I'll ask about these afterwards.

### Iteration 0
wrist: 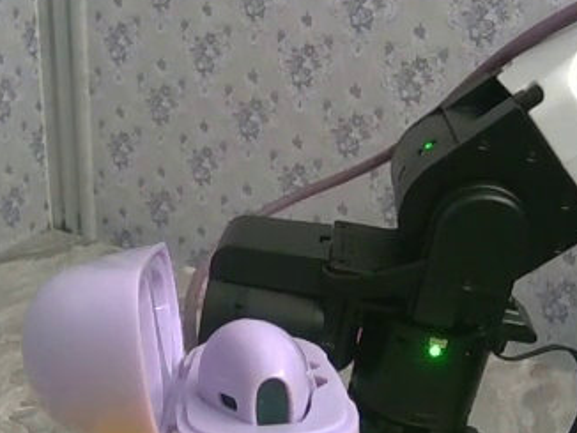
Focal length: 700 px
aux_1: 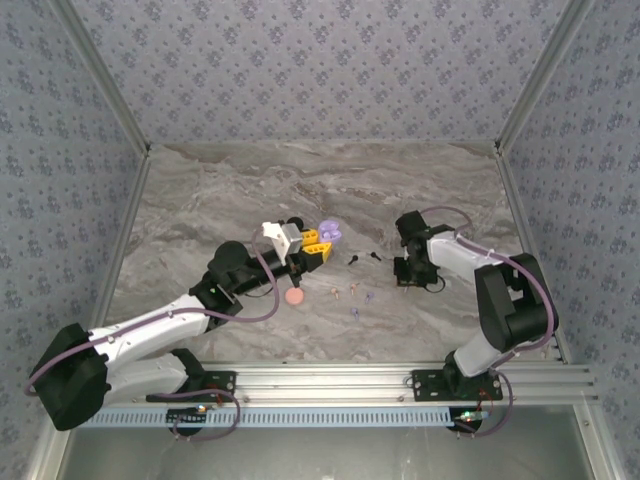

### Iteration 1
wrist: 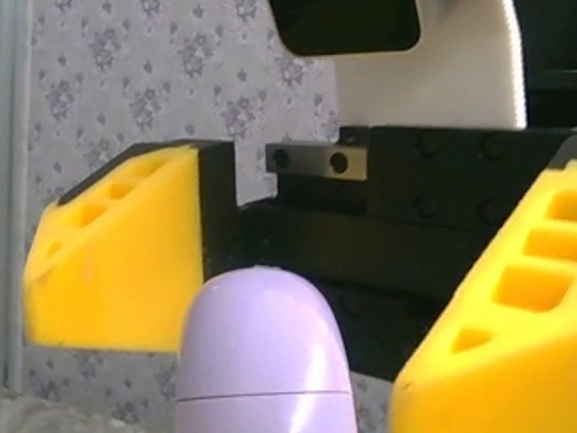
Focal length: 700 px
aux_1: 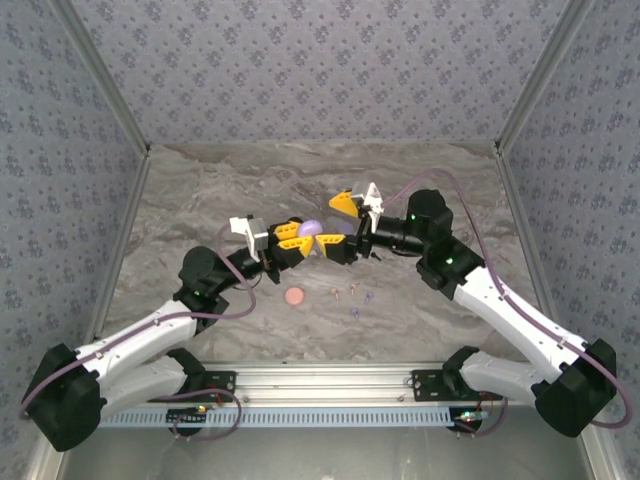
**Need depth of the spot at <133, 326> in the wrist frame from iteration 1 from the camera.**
That's 17.9 centimetres.

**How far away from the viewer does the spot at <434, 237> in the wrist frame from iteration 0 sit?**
24.2 centimetres or so.

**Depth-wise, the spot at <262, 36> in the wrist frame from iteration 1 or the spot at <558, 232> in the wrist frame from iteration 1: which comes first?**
The spot at <558, 232> in the wrist frame from iteration 1 sits closer.

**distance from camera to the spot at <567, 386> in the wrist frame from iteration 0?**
Somewhere near 62.3 centimetres.

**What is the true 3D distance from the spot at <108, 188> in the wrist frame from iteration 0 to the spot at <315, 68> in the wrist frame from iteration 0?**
Around 32.8 centimetres.

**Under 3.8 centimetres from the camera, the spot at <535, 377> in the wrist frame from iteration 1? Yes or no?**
no

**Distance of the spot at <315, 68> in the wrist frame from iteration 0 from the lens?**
Depth: 74.5 centimetres.

